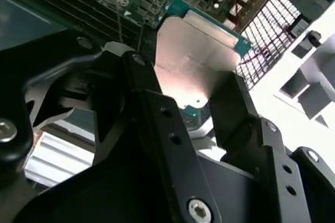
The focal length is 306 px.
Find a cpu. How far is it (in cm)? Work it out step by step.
Location: (198, 55)
Endpoints: (159, 27), (217, 77)
Span in pixels = √((217 − 159)² + (77 − 27)²) = 77 px
Actual span ≈ 3.8 cm
Distance = focal length × actual span / span in pixels = 306 × 3.8 / 77 = 15.1 cm
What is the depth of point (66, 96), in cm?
10.2
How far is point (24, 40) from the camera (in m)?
0.300
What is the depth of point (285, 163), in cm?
9.4
